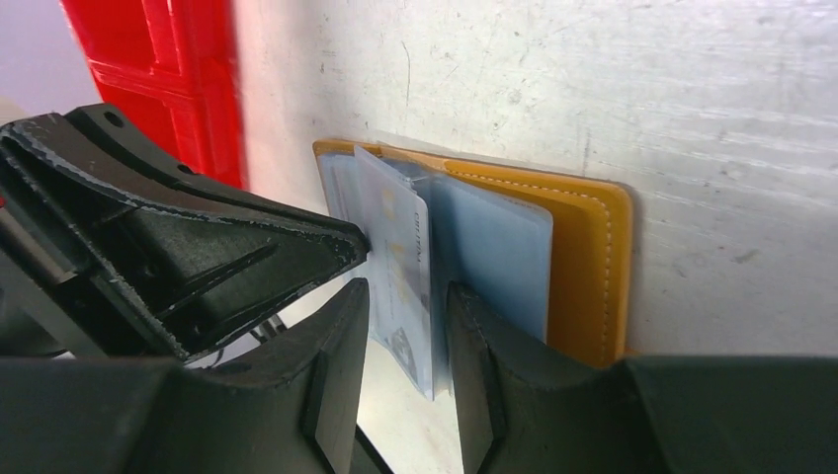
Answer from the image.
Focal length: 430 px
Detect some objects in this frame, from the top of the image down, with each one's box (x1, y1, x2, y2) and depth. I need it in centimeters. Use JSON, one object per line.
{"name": "red plastic bin", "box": [62, 0, 243, 188], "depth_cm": 26.8}
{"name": "brown leather wallet", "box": [313, 140, 633, 367], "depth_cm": 10.0}

